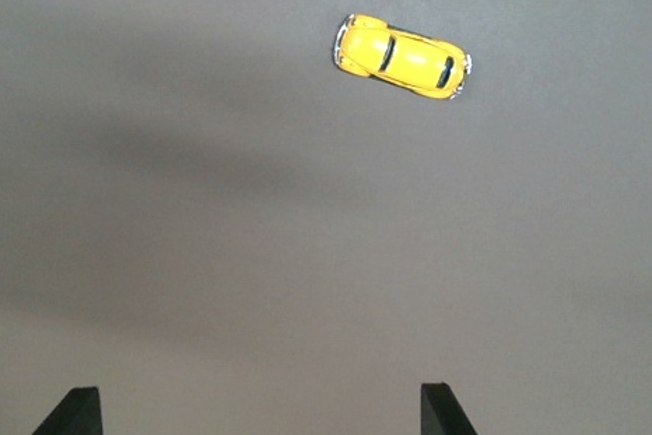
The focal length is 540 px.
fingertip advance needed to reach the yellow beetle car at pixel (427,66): 10.8 inches
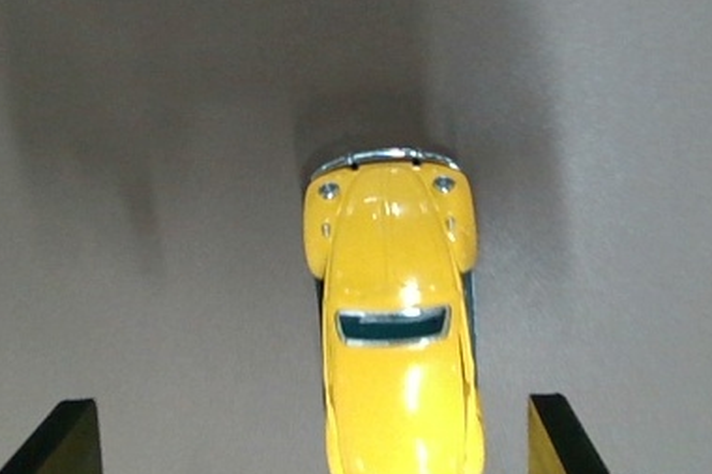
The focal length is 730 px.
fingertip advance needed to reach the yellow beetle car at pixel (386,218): 0.4 inches
